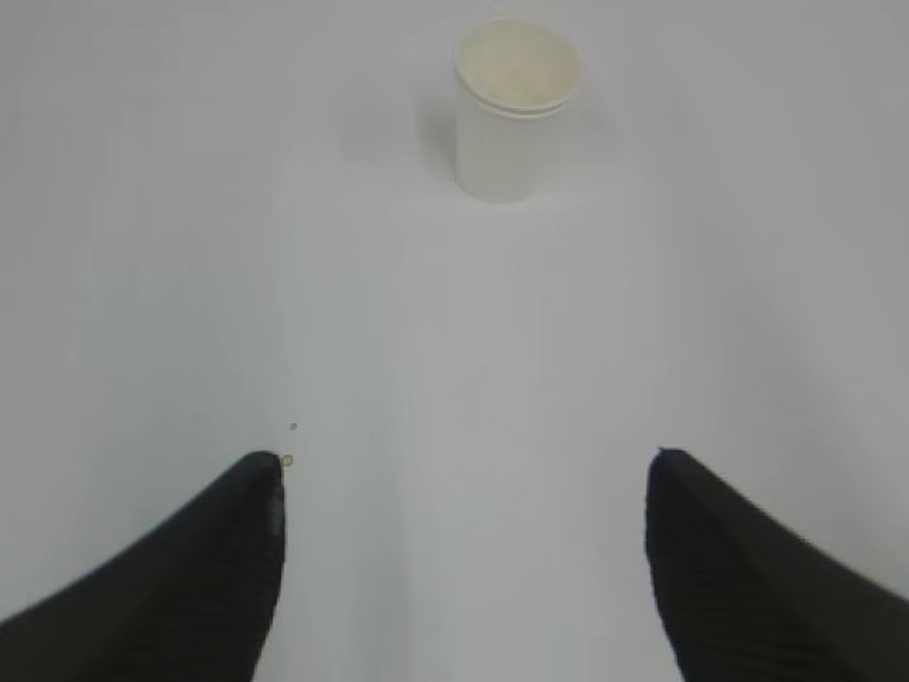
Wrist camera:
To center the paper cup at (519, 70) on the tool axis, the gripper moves 3.4 centimeters right and 6.0 centimeters up.
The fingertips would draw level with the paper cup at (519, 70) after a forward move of 34.1 centimeters.
